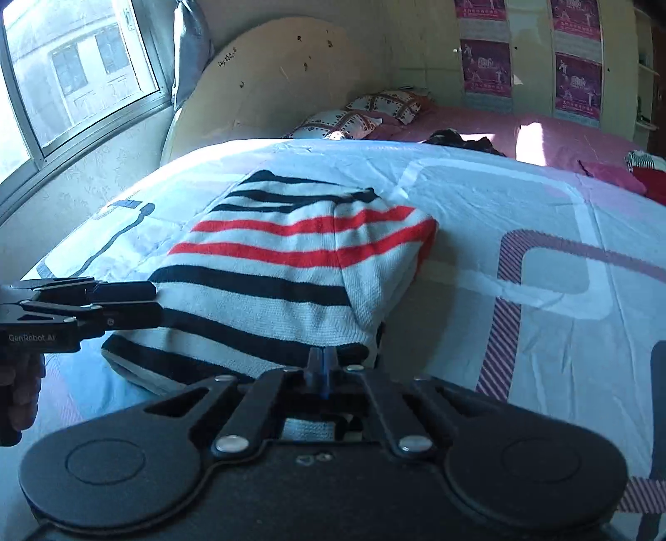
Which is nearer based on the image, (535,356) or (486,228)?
(535,356)

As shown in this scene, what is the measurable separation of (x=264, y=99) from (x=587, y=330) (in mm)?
1393

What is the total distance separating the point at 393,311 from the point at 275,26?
1.50m

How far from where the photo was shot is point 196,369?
17.5 cm

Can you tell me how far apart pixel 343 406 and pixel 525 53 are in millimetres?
2626

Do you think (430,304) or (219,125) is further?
(219,125)

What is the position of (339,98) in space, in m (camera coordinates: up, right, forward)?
(1.104, 0.068, 1.609)

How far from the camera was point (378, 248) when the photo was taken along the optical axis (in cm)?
21.4

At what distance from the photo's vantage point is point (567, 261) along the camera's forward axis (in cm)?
22.9

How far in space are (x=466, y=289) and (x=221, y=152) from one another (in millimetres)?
655

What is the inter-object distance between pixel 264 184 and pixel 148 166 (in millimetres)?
881

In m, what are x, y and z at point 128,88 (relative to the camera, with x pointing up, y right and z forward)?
(0.732, -0.743, 0.806)

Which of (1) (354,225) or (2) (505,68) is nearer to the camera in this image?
(1) (354,225)

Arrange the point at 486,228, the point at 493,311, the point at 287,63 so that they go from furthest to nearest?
1. the point at 287,63
2. the point at 486,228
3. the point at 493,311

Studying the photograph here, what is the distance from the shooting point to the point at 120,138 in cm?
81.2

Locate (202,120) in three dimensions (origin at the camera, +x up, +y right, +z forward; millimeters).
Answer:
(607, -462, 972)

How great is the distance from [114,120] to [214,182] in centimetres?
70.2

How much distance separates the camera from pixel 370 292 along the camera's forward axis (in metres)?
0.18

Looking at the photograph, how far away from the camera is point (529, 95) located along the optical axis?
5.460 feet

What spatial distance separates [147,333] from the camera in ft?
0.65

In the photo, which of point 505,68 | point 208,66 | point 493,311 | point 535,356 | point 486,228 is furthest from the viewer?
point 505,68

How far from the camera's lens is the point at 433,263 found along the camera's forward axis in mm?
260

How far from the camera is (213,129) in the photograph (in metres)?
1.02
